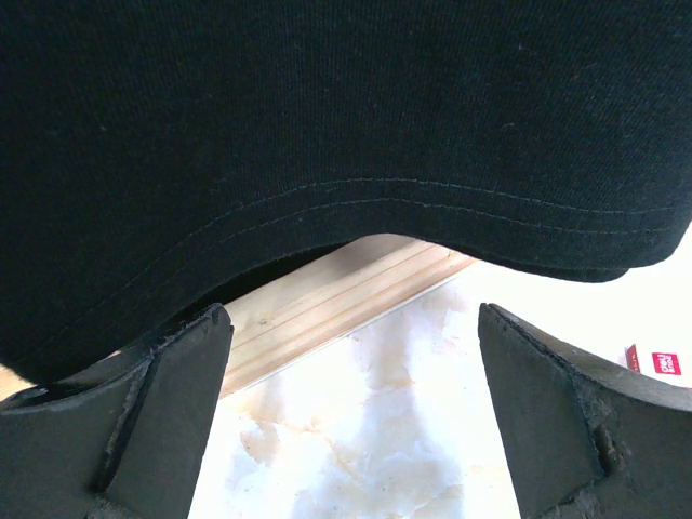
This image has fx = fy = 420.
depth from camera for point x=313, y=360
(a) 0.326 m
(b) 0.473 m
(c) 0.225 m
(c)
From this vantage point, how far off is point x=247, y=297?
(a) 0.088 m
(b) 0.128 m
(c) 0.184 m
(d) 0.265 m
(c)
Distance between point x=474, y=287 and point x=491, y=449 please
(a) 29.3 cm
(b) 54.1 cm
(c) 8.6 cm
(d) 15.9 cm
(c)
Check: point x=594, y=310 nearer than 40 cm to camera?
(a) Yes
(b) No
(a)
